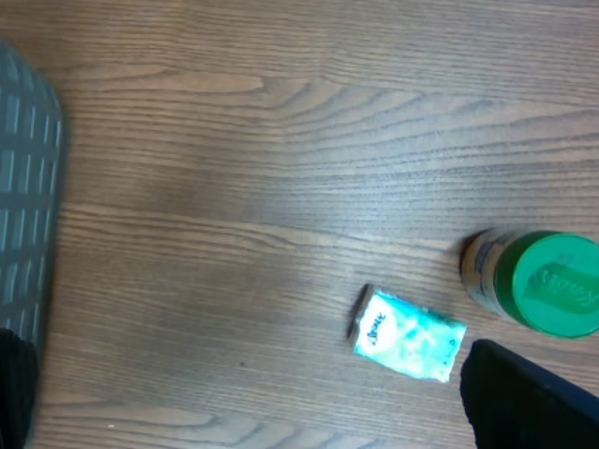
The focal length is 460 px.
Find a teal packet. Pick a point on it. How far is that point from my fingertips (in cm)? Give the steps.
Where the fingertips would meet: pixel (240, 358), depth ~ 9.5 cm
Teal packet: pixel (404, 336), depth ~ 34.3 cm
Forward = object depth - fingertip depth = 34.3 - 9.5 = 24.8 cm
Right of the fingertips ~ 12.1 cm
Down from the fingertips ~ 7.2 cm
Straight-line distance = sqrt(forward**2 + right**2 + down**2) = sqrt(24.8**2 + 12.1**2 + 7.2**2) = 28.5 cm
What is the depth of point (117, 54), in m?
0.396
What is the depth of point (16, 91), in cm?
28.6
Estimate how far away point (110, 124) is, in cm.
39.5
